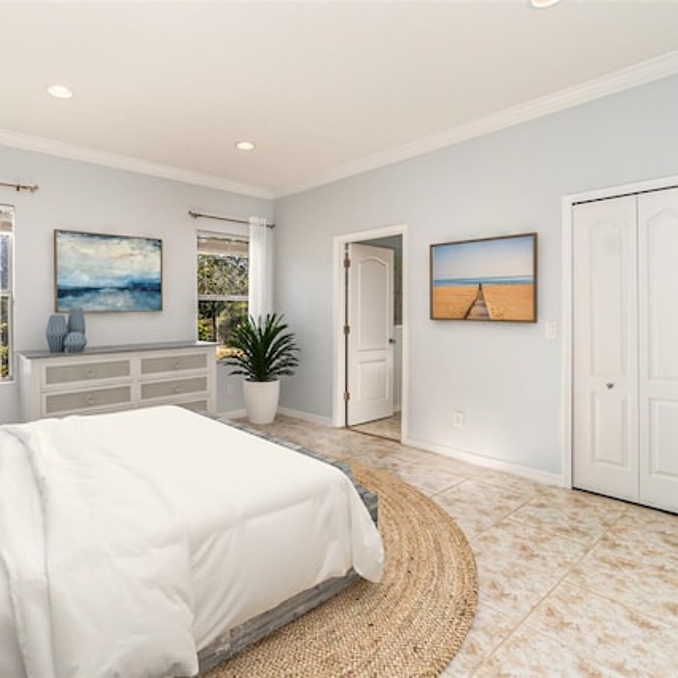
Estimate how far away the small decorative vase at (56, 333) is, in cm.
391.6
